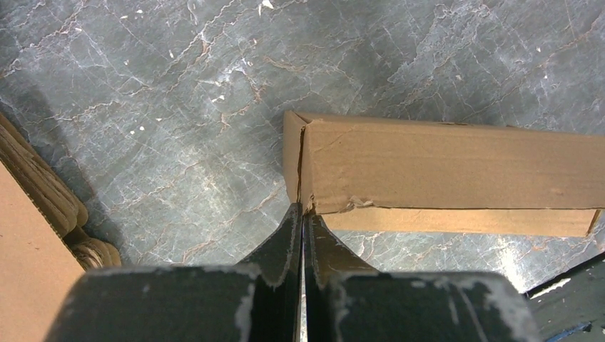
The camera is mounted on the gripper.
[request] Determine whether point column 170, row 18 is located at a distance greater than 50 centimetres from the camera. Return a boolean.
[reply] false
[request] Determine whether point column 419, row 14 is located at a distance greater than 30 centimetres from the camera. Return a boolean.
[reply] false
[request] Determine whether point column 573, row 64 is located at a distance greater than 50 centimetres from the camera. Return a boolean.
[reply] false
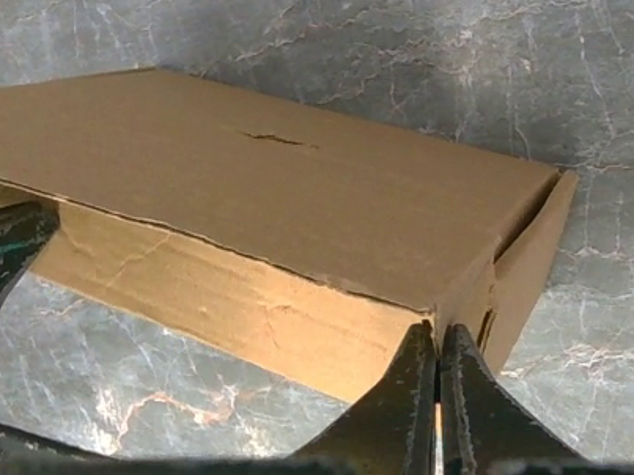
[request] Determine whether point column 568, row 197 is located at a distance greater than 33 centimetres from the camera. Return a boolean.
[reply] false
[request] Determine whether point column 515, row 125 is located at a distance greater than 50 centimetres from the camera. Return a boolean.
[reply] false
[request] Determine whether point column 173, row 282 is located at a distance greater than 40 centimetres from the camera. Return a boolean.
[reply] false
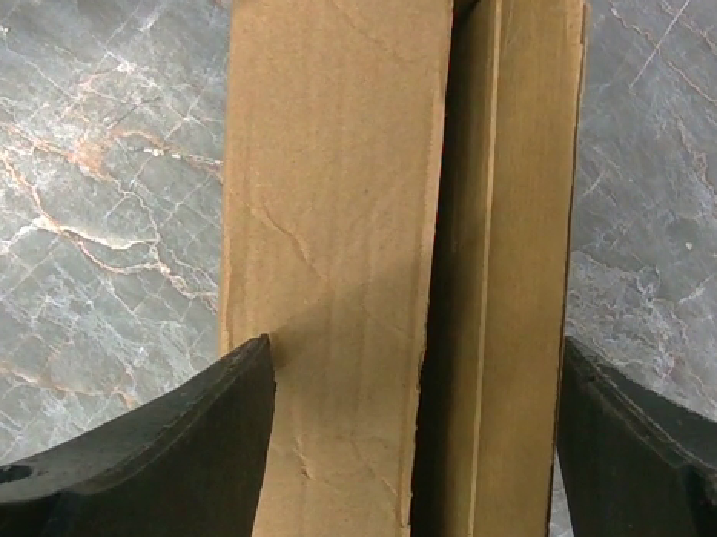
[request] Determine whether point column 191, row 22 is located at a distance greater than 10 centimetres from the camera. Return a boolean.
[reply] true
[request] Determine whether point column 229, row 258 is located at a distance greater than 10 centimetres from the camera. Return a boolean.
[reply] true
[request] Determine whether point column 700, row 272 is located at a distance greater than 10 centimetres from the camera. Return a boolean.
[reply] true
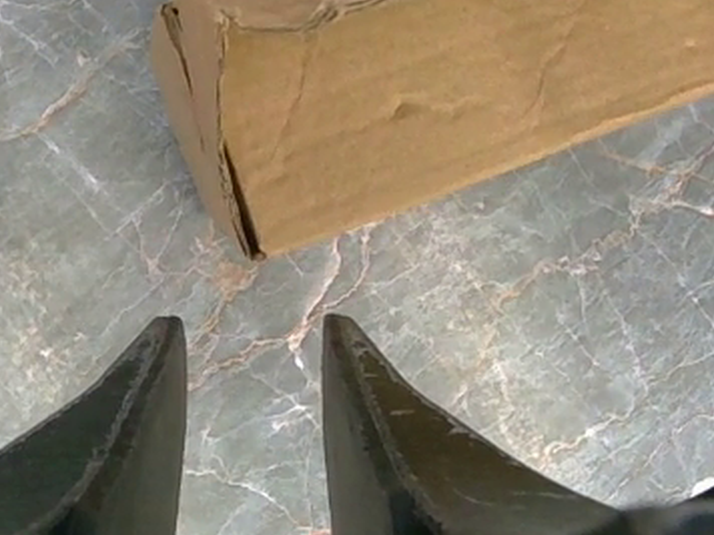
[request] Determine whether point column 337, row 199 is located at a distance greater than 10 centimetres from the camera. Return a boolean.
[reply] true
[request] Determine whether point column 263, row 153 is located at a distance greater than 10 centimetres from the camera. Return a boolean.
[reply] true
[request] Determine whether point column 360, row 481 is located at a distance greater than 18 centimetres from the camera. Return a boolean.
[reply] false
